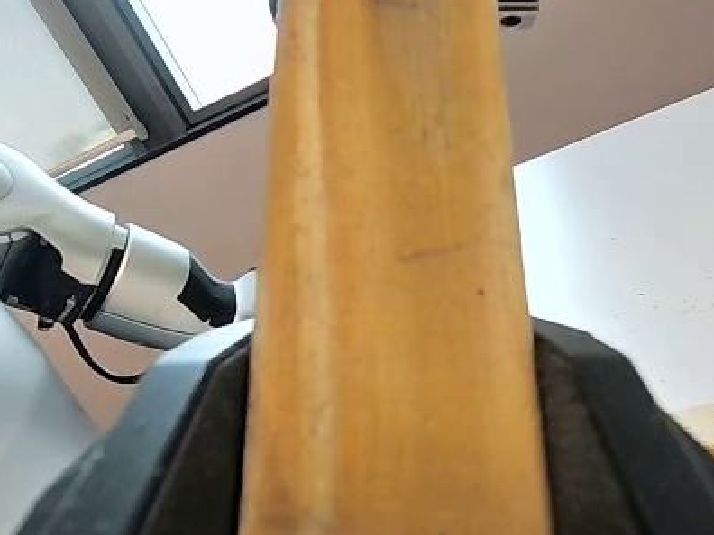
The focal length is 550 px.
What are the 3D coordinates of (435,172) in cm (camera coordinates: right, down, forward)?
(1.2, -1.5, 8.4)

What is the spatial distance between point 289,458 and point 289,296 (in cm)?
2.2

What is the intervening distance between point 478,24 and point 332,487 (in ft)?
0.251

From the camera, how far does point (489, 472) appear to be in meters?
0.067

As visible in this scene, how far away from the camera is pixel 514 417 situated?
0.070 meters

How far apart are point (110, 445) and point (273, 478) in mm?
19

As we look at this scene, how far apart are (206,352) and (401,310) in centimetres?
2.8

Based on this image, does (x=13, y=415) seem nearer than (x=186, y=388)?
No

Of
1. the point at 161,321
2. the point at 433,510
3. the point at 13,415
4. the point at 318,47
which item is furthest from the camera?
the point at 161,321

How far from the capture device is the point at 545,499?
6.6cm

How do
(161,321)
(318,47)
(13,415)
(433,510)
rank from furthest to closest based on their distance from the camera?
(161,321) > (13,415) > (318,47) > (433,510)

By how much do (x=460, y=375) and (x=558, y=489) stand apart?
19 millimetres

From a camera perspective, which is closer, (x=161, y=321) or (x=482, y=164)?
(x=482, y=164)

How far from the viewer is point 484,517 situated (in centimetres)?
6.5

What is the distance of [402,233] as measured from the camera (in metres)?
0.080

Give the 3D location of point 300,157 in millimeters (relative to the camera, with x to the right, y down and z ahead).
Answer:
(-9, -17, 87)

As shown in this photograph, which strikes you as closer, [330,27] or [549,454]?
[549,454]

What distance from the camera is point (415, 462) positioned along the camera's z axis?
6.8 cm

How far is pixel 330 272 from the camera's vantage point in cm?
7.9

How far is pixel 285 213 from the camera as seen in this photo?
8.5 centimetres

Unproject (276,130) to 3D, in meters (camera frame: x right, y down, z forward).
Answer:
(-0.013, -0.022, 0.091)

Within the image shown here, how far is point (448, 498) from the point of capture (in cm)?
6.6
